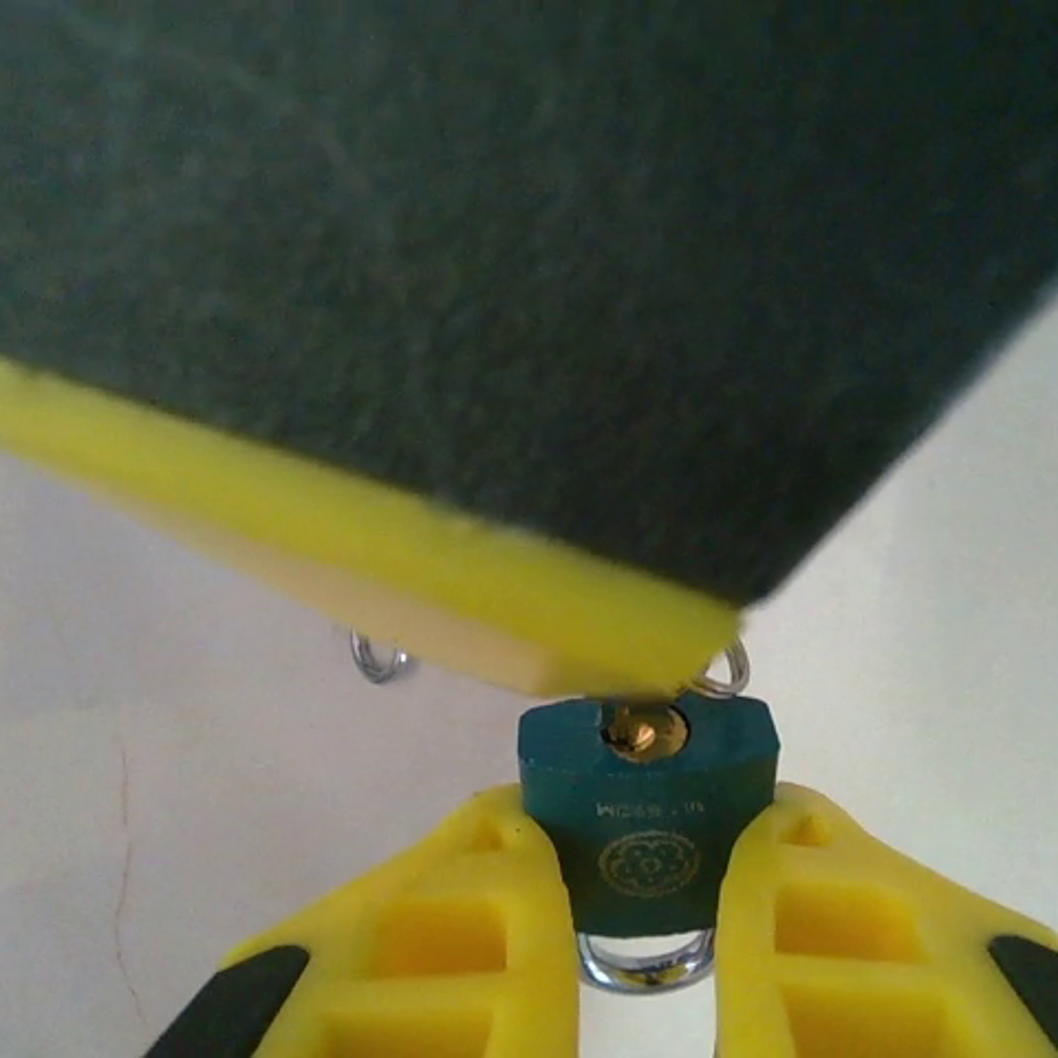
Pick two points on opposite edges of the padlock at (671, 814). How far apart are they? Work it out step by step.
Real size ~ 2.1 cm
Endpoints: (538, 822), (760, 809)
Size in pixels = sqrt((760 - 538)**2 + (822 - 809)**2) = 222 px
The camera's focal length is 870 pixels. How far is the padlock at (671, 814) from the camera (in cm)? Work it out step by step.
Depth = focal length * real size / size in pixels = 870 * 2.1 / 222 = 8.2 cm
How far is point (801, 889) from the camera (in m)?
0.072
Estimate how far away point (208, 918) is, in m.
0.272
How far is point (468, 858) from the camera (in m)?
0.078
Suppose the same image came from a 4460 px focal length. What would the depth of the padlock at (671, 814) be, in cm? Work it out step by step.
Depth = focal length * real size / size in pixels = 4460 * 2.1 / 222 = 42.2 cm
